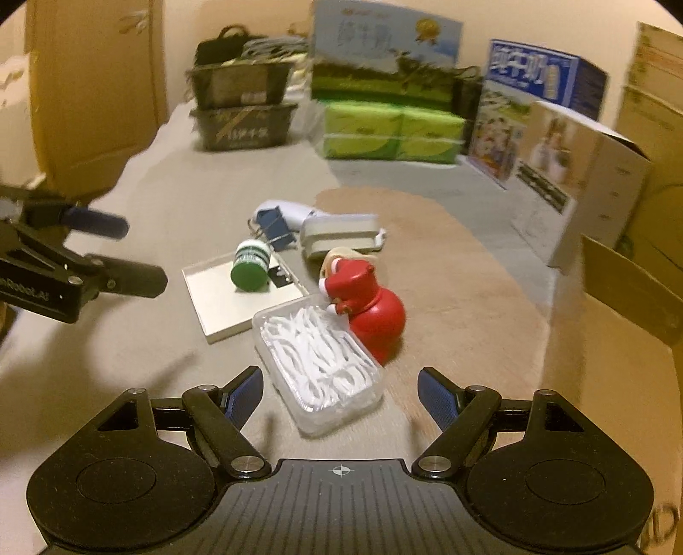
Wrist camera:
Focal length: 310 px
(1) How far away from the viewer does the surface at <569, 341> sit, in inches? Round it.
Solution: 7 in
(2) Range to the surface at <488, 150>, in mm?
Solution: 514 mm
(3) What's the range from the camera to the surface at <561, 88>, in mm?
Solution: 305 mm
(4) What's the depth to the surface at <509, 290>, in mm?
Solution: 290 mm
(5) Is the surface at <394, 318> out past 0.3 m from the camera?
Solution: no
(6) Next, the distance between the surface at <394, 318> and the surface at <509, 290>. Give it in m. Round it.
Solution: 0.16 m
